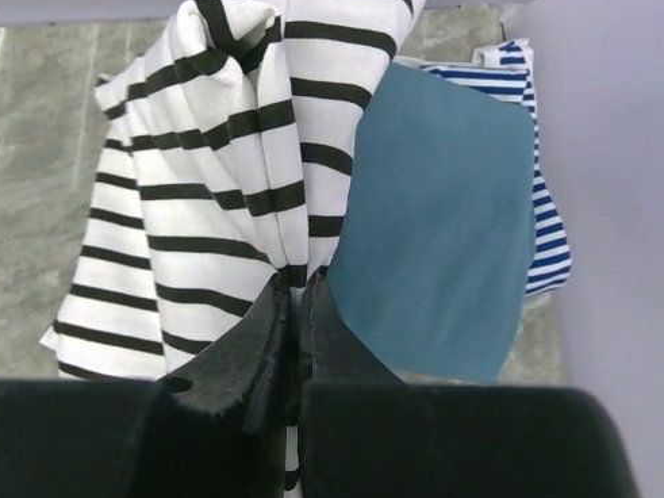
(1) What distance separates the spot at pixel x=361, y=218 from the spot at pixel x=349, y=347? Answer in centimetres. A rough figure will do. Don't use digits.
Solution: Twenty centimetres
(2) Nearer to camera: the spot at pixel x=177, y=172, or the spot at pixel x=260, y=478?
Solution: The spot at pixel x=260, y=478
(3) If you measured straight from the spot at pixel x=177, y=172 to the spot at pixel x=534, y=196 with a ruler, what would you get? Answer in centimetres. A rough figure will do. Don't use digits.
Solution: Twenty-six centimetres
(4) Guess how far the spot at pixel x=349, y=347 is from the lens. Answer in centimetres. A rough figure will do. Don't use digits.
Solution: Nine centimetres
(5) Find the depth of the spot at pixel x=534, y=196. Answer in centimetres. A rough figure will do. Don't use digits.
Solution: Thirty-six centimetres
